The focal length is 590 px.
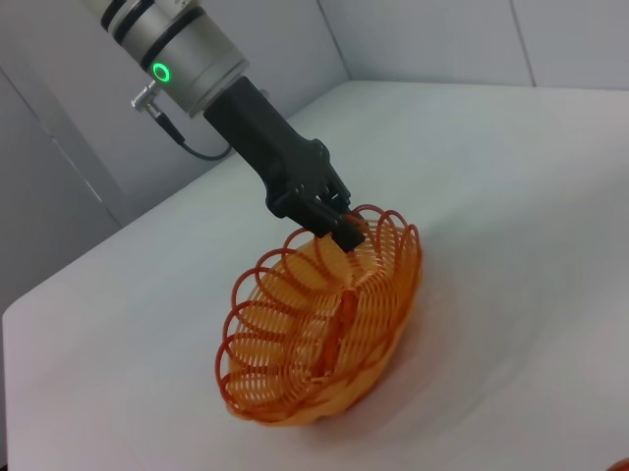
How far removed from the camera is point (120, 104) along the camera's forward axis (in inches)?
31.37

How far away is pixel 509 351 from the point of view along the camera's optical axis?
32.8 cm

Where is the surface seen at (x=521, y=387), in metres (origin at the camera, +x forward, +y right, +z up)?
(0.305, 0.102, -0.077)

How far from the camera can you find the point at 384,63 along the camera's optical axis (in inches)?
31.59

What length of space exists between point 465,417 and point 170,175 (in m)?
0.65

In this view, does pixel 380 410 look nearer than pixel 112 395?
Yes

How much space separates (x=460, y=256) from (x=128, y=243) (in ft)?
1.59

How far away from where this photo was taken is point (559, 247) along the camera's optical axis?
0.38 metres

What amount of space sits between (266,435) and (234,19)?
0.64 metres

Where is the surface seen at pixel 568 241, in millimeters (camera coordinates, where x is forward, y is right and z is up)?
(380, 157, -3)

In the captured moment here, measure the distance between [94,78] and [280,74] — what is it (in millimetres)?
259

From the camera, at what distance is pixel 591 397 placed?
0.928 feet

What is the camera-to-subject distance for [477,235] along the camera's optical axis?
0.43 m

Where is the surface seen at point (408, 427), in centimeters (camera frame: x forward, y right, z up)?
(31.6, 4.6, -10.1)

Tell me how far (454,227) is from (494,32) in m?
0.25

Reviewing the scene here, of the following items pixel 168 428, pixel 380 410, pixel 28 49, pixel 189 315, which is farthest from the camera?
pixel 28 49

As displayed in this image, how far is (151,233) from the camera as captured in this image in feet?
2.48

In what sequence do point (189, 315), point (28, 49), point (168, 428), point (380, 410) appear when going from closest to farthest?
point (380, 410), point (168, 428), point (189, 315), point (28, 49)

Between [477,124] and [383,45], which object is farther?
[383,45]

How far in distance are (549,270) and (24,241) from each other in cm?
87.8

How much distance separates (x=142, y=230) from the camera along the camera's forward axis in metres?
0.78

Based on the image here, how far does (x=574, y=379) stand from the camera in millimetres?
295

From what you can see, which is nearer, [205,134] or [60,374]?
[60,374]
